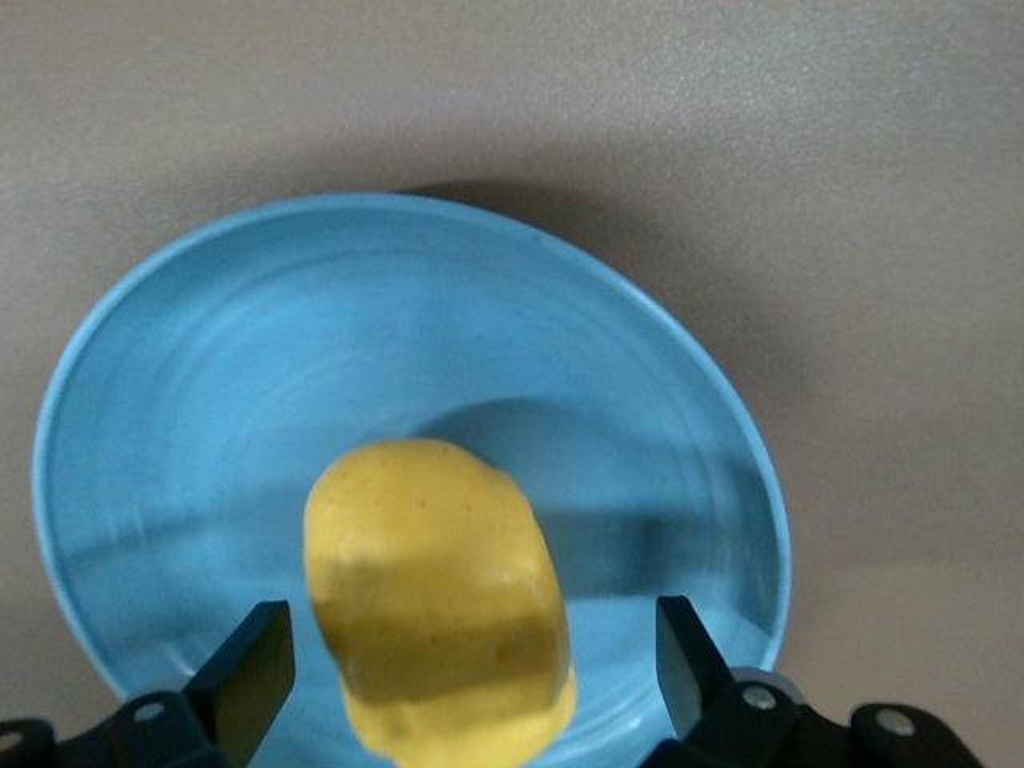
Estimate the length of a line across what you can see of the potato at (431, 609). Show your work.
Physical span ≈ 5.4 cm
Opposite edges: (326, 643), (554, 571)
Span in the image = √((554 − 326)² + (643 − 571)²) = 239 px
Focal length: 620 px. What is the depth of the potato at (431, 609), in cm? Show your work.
Depth = focal length × physical span ÷ span in the image = 620 × 5.4 ÷ 239 = 14.0 cm
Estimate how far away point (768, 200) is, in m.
0.141
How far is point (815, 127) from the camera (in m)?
0.135
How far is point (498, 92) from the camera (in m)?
0.139
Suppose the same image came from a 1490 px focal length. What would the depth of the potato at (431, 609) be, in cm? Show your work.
Depth = focal length × physical span ÷ span in the image = 1490 × 5.4 ÷ 239 = 33.7 cm
